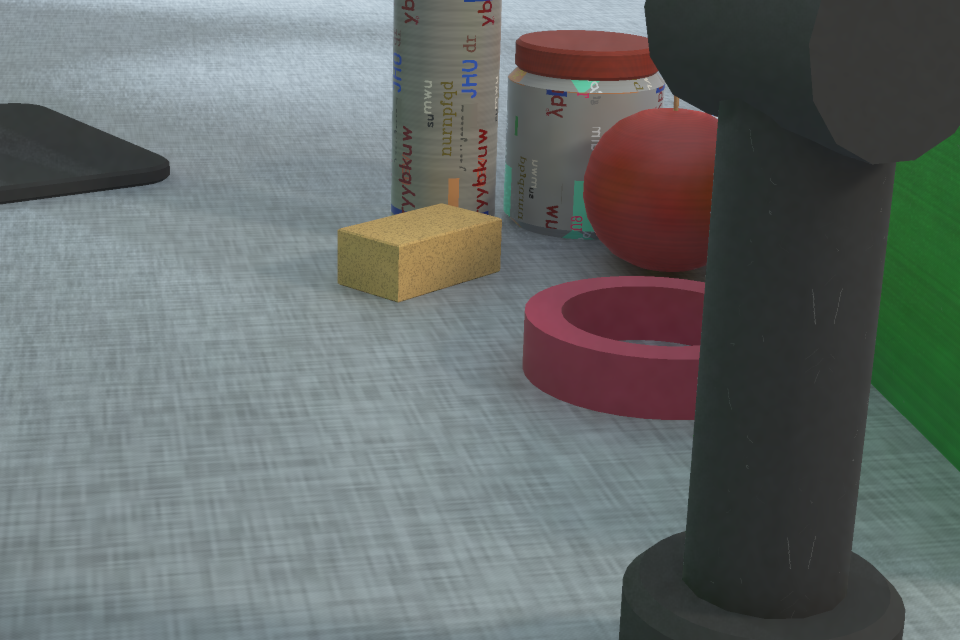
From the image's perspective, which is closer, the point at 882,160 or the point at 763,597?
the point at 882,160

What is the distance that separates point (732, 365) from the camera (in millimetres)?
373

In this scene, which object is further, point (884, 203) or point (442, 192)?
point (442, 192)

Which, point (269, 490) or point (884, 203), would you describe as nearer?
point (884, 203)

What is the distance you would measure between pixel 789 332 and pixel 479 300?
1.229 ft

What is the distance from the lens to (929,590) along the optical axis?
0.48 meters

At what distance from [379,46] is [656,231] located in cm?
71.9

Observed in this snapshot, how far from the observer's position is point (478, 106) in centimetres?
78.6

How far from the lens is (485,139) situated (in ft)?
2.61

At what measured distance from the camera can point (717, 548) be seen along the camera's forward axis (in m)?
0.39

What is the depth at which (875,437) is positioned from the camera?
1.936ft

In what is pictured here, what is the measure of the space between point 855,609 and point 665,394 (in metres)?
0.21

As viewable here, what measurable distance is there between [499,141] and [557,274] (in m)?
0.30

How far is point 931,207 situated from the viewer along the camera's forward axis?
1.914 feet

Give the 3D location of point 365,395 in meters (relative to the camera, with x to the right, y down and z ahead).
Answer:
(-0.044, 0.029, 0.615)

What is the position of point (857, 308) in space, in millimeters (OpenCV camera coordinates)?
(86, -3, 366)

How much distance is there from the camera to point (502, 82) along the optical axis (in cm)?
126.5
